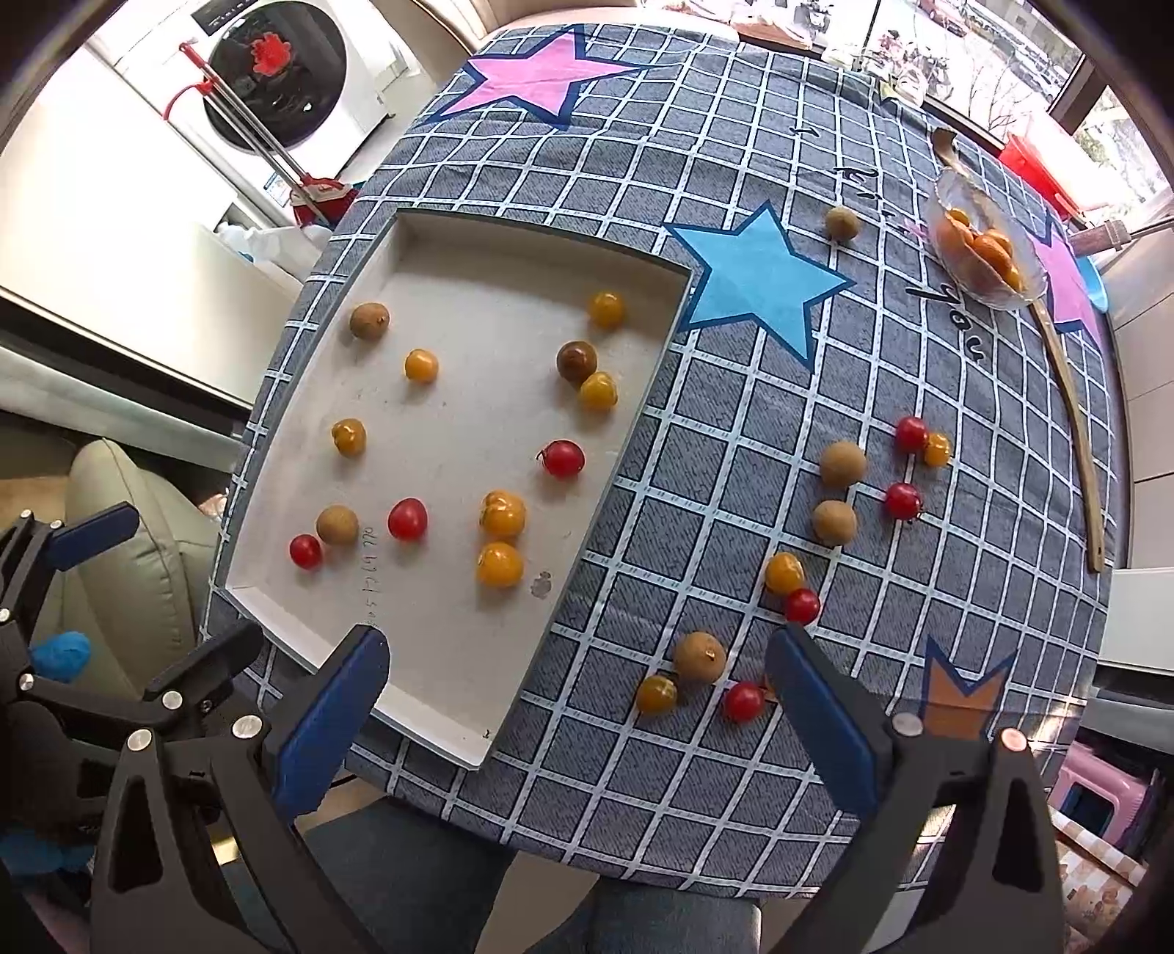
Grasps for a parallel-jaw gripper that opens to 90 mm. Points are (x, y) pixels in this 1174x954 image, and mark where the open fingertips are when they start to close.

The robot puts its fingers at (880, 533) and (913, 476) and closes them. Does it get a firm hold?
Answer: Yes

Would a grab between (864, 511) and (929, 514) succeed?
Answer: Yes

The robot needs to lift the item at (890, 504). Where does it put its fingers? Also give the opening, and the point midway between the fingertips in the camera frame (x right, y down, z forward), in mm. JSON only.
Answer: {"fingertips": [[890, 467], [904, 543]], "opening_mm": 45, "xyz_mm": [186, 3, 214]}

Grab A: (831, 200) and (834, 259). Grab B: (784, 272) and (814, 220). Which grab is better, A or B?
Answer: A

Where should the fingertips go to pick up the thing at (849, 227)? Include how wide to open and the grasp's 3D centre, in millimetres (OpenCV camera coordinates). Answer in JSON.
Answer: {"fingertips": [[808, 239], [867, 221]], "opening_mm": 68, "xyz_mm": [186, -192, 237]}

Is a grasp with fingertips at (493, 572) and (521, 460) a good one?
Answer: No

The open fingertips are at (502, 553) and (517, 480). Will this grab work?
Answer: No

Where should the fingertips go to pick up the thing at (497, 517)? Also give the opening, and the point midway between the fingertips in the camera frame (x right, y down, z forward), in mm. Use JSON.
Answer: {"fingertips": [[473, 500], [550, 529]], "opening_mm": 45, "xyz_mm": [-35, 7, 235]}

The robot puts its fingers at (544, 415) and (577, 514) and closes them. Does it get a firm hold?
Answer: No

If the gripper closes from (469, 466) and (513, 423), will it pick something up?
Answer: No

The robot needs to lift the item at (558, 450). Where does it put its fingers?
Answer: [[546, 488], [592, 443]]

